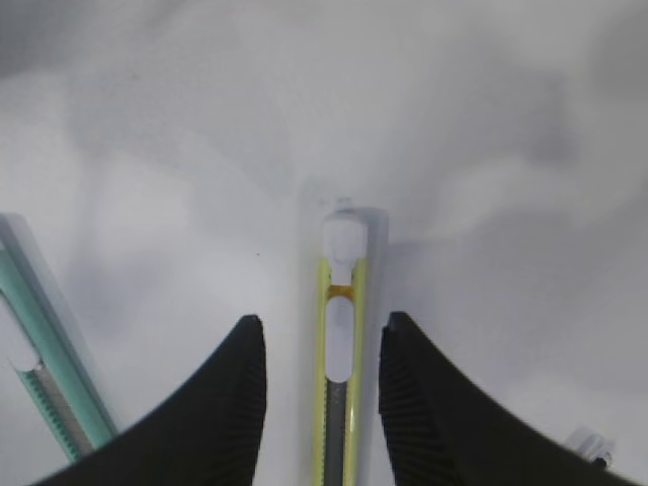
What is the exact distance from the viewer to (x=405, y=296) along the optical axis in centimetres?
16.4

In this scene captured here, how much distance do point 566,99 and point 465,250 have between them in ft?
0.179

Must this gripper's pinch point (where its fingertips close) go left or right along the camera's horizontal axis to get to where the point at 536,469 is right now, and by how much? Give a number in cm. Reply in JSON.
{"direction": "right", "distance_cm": 2.7}

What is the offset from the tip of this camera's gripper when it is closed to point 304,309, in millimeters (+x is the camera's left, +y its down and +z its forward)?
(6, 3, 45)

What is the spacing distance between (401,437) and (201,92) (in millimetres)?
113

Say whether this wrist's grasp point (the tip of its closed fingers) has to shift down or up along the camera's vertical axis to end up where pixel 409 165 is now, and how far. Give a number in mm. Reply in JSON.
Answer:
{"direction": "up", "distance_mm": 44}

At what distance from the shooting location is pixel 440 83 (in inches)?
5.97

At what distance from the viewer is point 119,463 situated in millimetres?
63

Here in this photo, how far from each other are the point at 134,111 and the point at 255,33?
0.045 metres

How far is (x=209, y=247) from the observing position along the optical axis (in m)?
0.163

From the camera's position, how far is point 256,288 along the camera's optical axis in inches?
6.51

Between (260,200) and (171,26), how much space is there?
0.059 m

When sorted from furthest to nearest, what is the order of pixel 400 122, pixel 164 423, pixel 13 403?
1. pixel 13 403
2. pixel 400 122
3. pixel 164 423

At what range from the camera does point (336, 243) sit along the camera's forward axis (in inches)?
6.32

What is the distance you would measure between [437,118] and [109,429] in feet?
0.502

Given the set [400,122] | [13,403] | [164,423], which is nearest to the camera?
[164,423]

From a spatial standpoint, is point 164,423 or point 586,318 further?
point 586,318

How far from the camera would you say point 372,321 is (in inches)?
6.54

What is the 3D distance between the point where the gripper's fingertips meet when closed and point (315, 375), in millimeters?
56

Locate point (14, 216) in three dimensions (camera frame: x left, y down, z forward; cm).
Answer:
(10.2, -0.2, 16.4)

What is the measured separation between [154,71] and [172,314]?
7.9 centimetres

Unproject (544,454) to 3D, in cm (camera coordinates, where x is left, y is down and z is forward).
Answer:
(-2.9, 3.0, 6.6)

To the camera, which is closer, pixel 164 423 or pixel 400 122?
pixel 164 423

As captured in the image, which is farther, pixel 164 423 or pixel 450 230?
pixel 450 230

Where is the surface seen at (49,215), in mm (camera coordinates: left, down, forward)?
(90, -3, 163)

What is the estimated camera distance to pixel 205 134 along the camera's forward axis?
0.515ft

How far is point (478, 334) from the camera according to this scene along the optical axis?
0.542 ft
